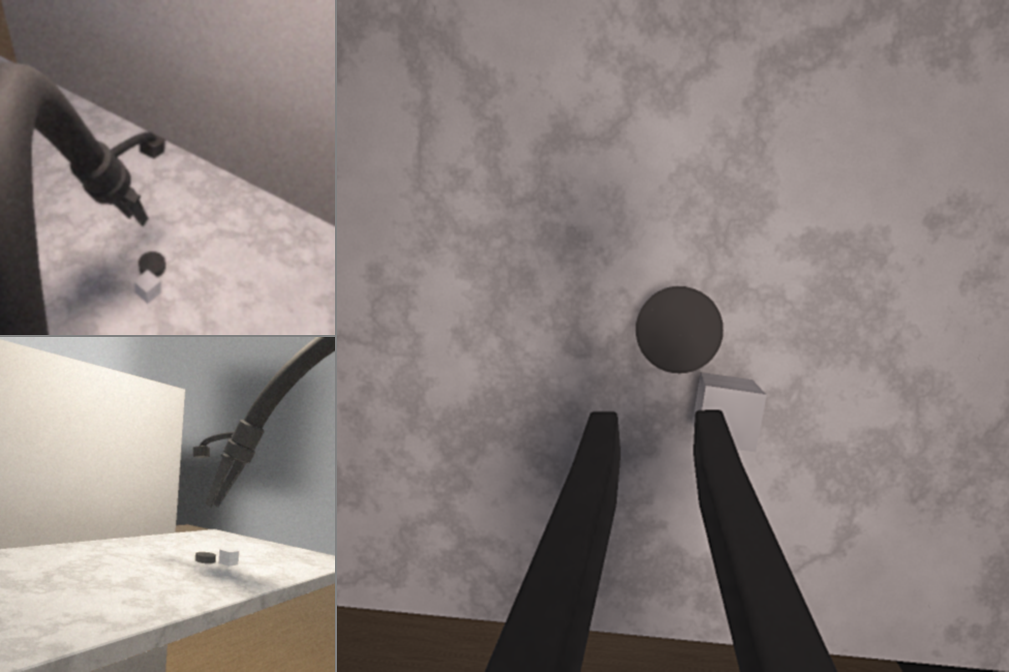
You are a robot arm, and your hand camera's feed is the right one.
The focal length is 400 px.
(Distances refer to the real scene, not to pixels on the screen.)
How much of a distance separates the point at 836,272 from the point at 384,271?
0.855 feet

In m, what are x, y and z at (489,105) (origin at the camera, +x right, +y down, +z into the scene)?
(-0.101, -0.126, 0.214)

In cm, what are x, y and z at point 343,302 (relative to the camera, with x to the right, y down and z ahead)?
(-19.4, -2.0, 22.6)

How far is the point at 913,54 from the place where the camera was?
0.216 meters

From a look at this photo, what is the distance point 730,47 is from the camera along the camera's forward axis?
214 mm

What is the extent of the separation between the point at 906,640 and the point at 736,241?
276 millimetres

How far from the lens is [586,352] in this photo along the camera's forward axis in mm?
234

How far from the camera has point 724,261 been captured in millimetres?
229

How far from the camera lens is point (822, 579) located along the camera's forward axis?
10.10 inches

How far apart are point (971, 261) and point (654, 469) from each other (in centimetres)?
21.7

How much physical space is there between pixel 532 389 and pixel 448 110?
16.3 cm

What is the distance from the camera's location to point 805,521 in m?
0.251

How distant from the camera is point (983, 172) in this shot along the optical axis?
0.225 meters

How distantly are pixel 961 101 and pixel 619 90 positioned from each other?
18.3cm

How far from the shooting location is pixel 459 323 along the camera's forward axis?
0.230 metres

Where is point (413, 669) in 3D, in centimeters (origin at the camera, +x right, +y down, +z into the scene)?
(-82.8, 106.4, 123.5)

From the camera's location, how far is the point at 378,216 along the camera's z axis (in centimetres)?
22.0
